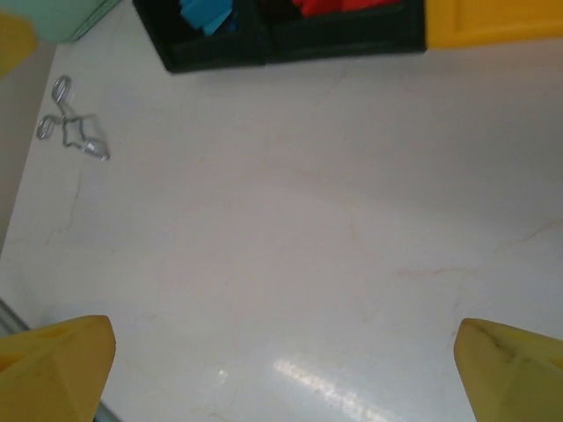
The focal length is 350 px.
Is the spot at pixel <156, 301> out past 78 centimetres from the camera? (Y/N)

N.

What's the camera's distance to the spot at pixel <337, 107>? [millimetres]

256 millimetres or so.

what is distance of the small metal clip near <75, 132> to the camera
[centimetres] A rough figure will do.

It's about 48 centimetres away.

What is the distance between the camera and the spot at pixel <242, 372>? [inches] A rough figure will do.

Roughly 10 inches.

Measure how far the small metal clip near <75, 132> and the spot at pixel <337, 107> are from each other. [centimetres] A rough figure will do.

I get 40 centimetres.

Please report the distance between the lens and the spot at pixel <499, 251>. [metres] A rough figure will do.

I'd estimate 0.19 metres.

